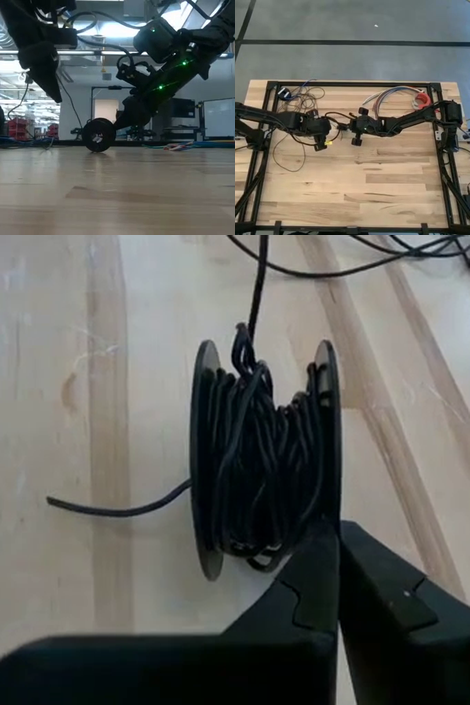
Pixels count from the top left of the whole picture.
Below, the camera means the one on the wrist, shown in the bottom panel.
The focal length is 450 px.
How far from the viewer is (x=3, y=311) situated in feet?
0.599

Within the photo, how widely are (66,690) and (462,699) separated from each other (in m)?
0.035

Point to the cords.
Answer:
[260,431]

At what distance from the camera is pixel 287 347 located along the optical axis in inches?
8.10

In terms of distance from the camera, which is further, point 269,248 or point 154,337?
point 269,248

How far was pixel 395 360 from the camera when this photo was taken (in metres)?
0.217

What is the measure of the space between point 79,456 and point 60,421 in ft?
0.051

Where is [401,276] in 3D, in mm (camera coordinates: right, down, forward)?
(99, -115, 254)

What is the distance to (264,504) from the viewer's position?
0.388 feet

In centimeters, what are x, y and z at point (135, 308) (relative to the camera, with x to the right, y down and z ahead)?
(-4.2, -6.9, 19.7)

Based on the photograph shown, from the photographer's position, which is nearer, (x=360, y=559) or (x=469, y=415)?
(x=360, y=559)

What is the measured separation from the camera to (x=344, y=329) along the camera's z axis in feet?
0.723

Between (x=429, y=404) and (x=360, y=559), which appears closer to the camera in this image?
(x=360, y=559)

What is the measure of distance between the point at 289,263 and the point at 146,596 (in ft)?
0.610

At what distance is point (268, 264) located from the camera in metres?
0.228

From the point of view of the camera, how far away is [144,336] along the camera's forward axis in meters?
0.191

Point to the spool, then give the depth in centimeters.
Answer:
(264,460), 11.7 centimeters

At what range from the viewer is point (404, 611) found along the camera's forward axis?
6.1 centimetres

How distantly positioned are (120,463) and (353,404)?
0.339ft
